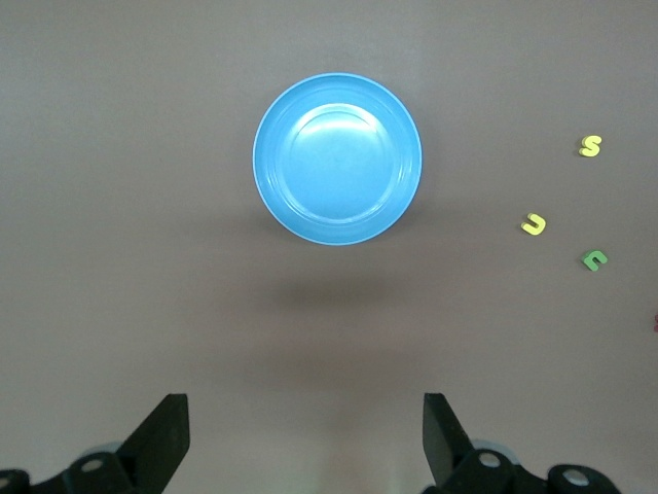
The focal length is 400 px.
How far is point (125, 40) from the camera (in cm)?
45.9
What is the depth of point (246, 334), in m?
0.56
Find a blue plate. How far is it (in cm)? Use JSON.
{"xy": [336, 144], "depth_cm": 48.0}
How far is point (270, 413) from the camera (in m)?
0.59
